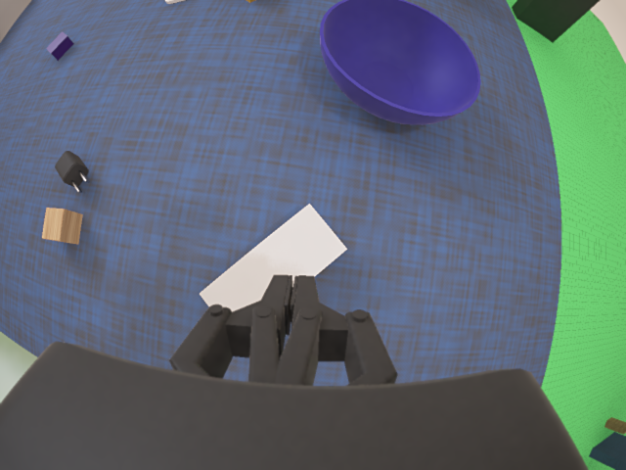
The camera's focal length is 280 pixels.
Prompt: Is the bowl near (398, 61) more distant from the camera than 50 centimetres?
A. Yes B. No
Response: B

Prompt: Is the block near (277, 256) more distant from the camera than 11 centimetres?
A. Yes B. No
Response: A

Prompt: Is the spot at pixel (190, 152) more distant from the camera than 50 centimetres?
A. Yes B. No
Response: B

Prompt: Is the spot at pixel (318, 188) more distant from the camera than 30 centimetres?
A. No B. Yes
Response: A

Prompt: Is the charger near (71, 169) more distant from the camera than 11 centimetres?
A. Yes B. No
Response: A

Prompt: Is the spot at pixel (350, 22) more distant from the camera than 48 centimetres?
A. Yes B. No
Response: B

